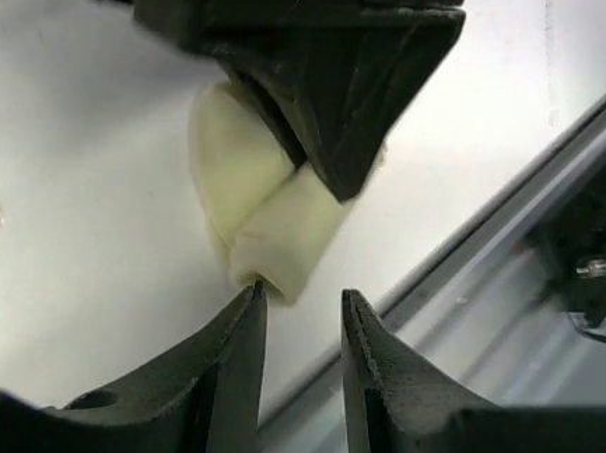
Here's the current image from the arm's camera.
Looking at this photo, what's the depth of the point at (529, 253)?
28.8 centimeters.
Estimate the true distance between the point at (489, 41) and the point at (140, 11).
23.4 centimeters.
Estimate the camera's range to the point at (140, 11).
11.7 centimeters.
